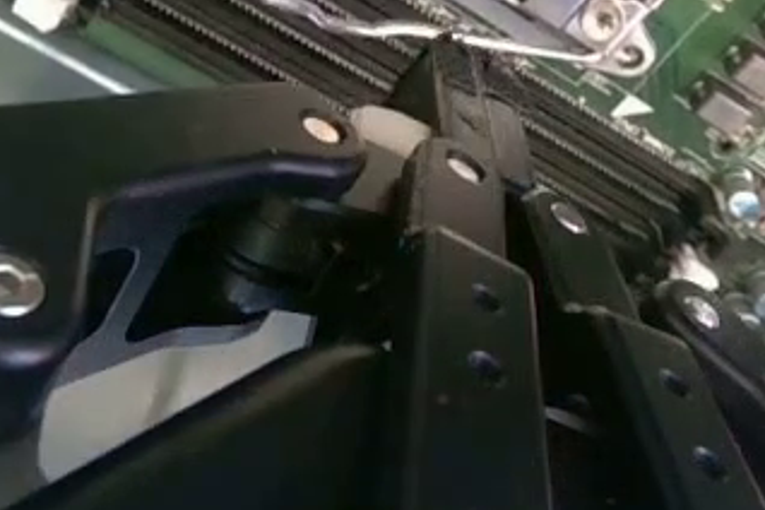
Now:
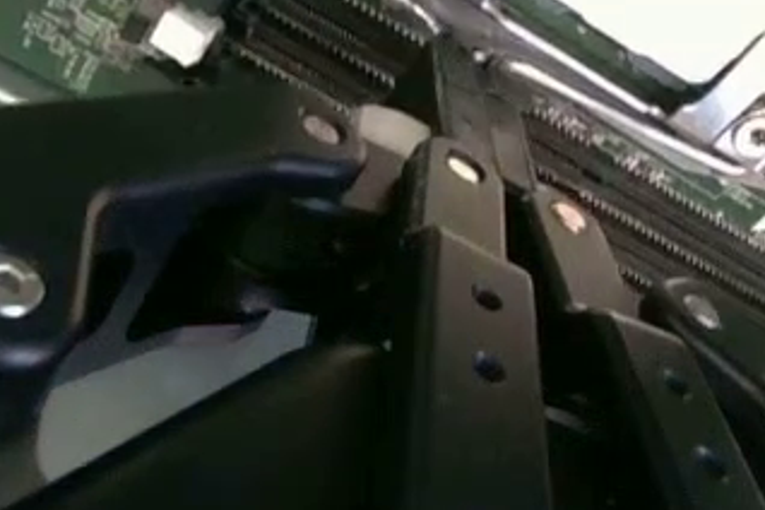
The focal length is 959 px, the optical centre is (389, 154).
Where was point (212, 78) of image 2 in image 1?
out of view
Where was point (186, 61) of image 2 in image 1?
out of view
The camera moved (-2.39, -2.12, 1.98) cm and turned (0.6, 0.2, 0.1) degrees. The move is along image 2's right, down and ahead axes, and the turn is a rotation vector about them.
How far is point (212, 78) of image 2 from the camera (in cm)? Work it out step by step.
Match in image 1: out of view, so can't triangulate
Estimated depth ≈ 16.7 cm
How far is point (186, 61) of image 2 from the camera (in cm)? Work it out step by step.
Match in image 1: out of view, so can't triangulate
Estimated depth ≈ 15.4 cm
